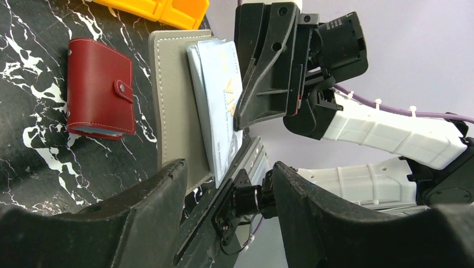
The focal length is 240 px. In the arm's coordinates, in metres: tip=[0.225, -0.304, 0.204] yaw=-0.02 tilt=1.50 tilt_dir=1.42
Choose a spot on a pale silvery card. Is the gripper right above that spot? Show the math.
Pale silvery card: at (221, 97)
Where the gripper would land: (214, 168)
Error right in the image ≈ -0.022 m (as if seen from straight overhead; perspective puts the point's pixel right of the landing spot)
Error up in the image ≈ 0.035 m
Image right, in the arm's axes = (cos(yaw), sin(yaw)) = (cos(-0.02), sin(-0.02)) = (1.000, -0.020)
Image up, in the arm's axes = (-sin(yaw), cos(yaw)) = (0.020, 1.000)
Move = error right × image right + error up × image up = -0.022 × (1.000, -0.020) + 0.035 × (0.020, 1.000) = (-0.021, 0.035) m
Target = tip + move = (0.225, -0.304) + (-0.021, 0.035) = (0.204, -0.269) m
Length of the move = √((-0.021)² + 0.035²) = 0.041 m
Lined up (within 0.02 m)? 0.041 ≥ 0.02, so no
